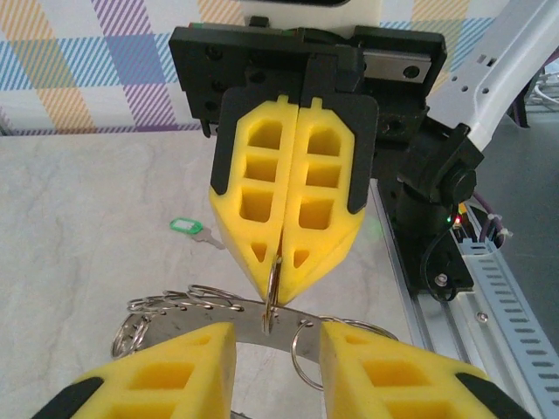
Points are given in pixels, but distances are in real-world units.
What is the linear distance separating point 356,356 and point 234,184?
0.205 ft

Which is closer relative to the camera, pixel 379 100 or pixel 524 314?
pixel 379 100

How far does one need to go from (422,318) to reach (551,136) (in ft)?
1.497

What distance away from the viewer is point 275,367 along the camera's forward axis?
12.72 inches

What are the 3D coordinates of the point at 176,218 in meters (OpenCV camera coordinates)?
(-0.137, 0.011, 0.481)

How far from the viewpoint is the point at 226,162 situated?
11.1cm

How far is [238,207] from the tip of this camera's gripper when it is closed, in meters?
0.042

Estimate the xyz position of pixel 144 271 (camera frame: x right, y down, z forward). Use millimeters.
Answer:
(-158, 75, 416)

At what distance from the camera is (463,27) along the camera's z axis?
1.851ft

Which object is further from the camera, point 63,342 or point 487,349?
point 63,342

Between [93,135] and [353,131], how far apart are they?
0.684m

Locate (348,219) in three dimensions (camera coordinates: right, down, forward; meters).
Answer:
(0.023, 0.003, 0.107)

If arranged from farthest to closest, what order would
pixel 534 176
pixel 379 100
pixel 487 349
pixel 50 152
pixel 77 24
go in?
pixel 50 152
pixel 77 24
pixel 534 176
pixel 487 349
pixel 379 100

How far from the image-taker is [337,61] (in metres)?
0.116

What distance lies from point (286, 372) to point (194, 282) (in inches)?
5.87

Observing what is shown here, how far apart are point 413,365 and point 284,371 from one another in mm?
280

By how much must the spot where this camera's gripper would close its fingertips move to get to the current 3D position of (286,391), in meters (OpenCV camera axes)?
(0.010, 0.128, 0.215)

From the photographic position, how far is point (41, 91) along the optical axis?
0.671 metres

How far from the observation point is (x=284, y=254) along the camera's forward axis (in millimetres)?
106

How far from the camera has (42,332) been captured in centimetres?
36.3

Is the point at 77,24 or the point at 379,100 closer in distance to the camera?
the point at 379,100

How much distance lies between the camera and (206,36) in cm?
12.3

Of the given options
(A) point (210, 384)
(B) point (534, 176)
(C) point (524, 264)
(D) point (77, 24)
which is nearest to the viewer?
(A) point (210, 384)

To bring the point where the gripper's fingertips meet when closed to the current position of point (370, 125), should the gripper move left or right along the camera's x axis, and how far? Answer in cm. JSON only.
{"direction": "right", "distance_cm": 3.1}

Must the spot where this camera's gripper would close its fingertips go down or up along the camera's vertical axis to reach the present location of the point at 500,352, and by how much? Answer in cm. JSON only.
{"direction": "down", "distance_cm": 10.0}

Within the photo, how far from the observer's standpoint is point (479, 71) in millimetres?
321

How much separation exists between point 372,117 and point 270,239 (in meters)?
0.052
